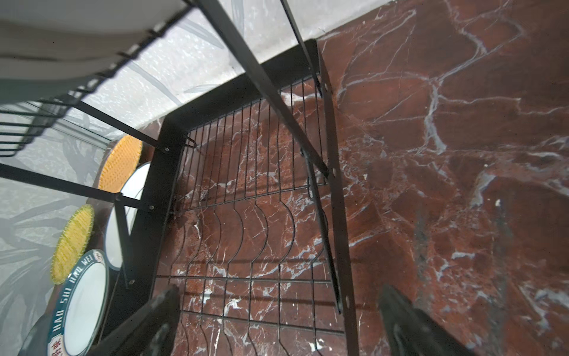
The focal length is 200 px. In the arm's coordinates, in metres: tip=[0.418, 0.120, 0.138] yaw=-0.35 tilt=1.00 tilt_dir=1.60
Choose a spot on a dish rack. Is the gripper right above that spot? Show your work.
Dish rack: pixel (261, 270)
Where the gripper would land: (344, 286)
Offset right in the image ≈ -0.098 m
Offset up in the image ≈ 0.015 m
Image right, in the arm's axes = (cos(yaw), sin(yaw)) = (cos(-0.35), sin(-0.35)) = (0.939, -0.343)
Image up, in the arm's axes = (-sin(yaw), cos(yaw)) = (0.343, 0.939)
Move = offset right × image right + offset up × image up = -0.098 × (0.939, -0.343) + 0.015 × (0.343, 0.939) = (-0.087, 0.048) m
New position = tip + move = (0.418, 0.120) + (-0.087, 0.048) = (0.331, 0.168) m
Length of the move = √((-0.087)² + 0.048²) = 0.099 m
Lined up (within 0.02 m)? 0.099 ≥ 0.02, so no
